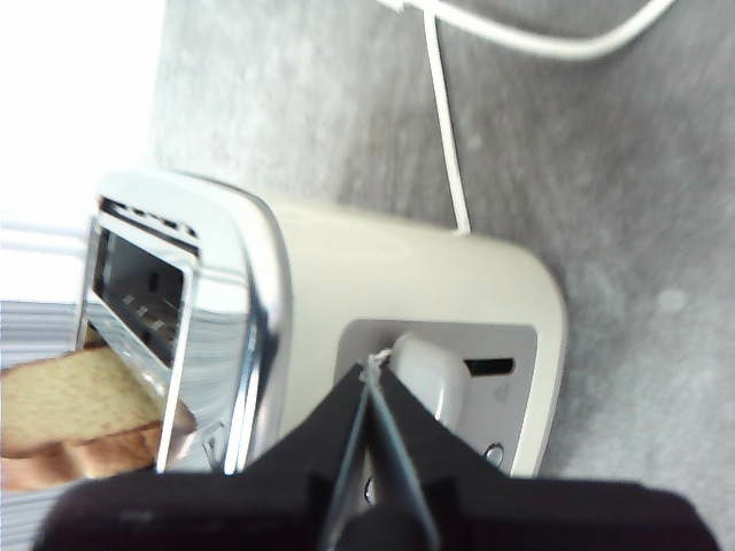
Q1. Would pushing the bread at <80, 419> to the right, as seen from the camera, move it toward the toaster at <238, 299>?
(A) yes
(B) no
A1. A

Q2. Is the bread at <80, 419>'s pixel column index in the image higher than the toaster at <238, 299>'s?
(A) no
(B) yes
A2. A

